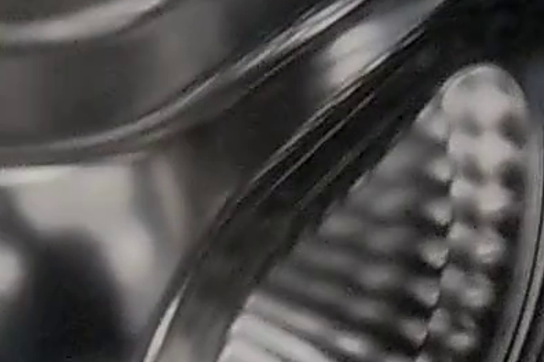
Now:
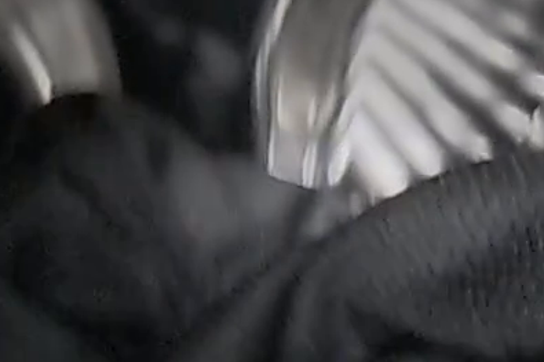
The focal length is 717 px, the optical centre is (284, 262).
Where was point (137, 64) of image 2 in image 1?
out of view
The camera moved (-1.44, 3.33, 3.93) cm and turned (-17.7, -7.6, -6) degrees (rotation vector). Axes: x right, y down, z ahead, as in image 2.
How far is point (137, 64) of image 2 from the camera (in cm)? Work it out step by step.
Same point in image 1: out of view, so can't triangulate
Depth: about 20.1 cm
